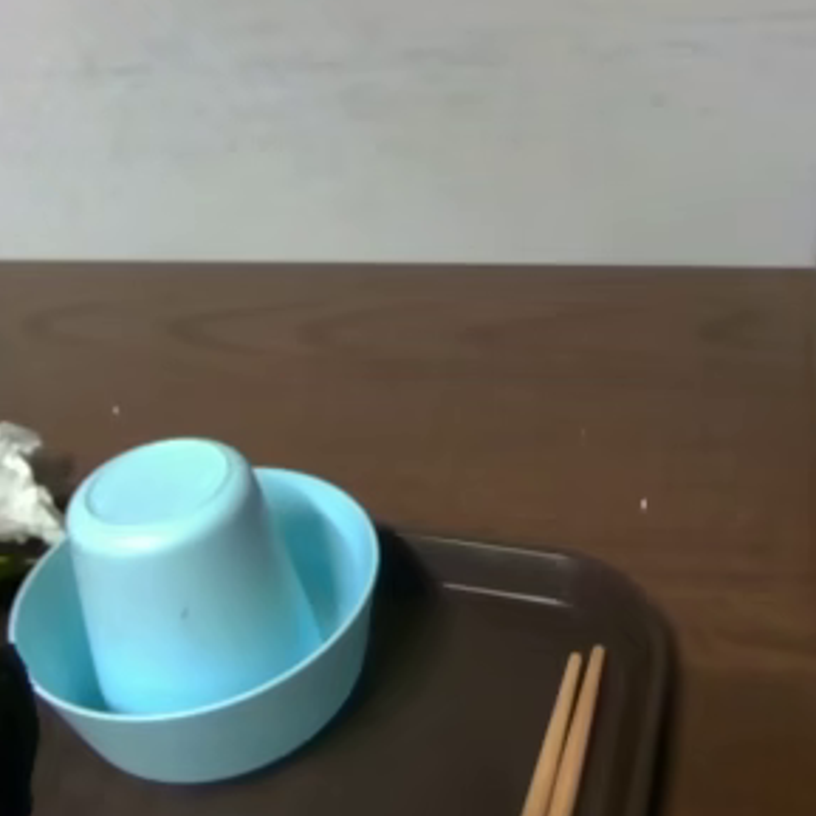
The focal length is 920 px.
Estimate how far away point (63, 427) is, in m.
0.49
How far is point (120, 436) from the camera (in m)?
0.48
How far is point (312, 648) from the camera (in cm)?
29.9
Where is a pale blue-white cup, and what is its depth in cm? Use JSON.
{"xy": [199, 619], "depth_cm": 26.7}
